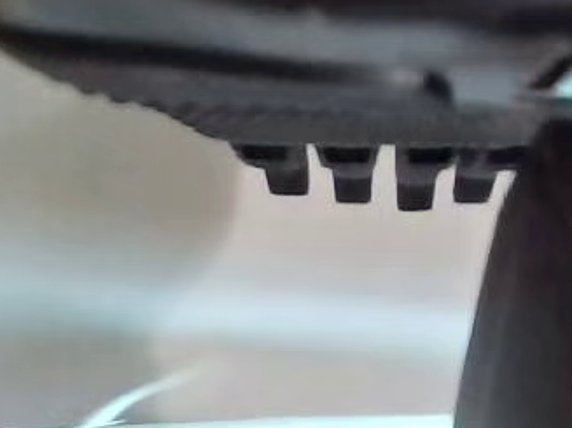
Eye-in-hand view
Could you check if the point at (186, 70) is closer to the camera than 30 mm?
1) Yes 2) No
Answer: 2)
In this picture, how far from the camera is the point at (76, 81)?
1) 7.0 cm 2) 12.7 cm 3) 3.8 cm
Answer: 1)
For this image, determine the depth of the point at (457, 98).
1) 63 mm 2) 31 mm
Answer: 1)
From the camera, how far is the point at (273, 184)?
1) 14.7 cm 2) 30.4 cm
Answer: 1)
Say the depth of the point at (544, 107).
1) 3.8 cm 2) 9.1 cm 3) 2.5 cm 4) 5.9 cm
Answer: 4)
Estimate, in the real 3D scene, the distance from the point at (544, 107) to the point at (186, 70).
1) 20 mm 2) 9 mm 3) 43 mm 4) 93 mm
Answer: 3)
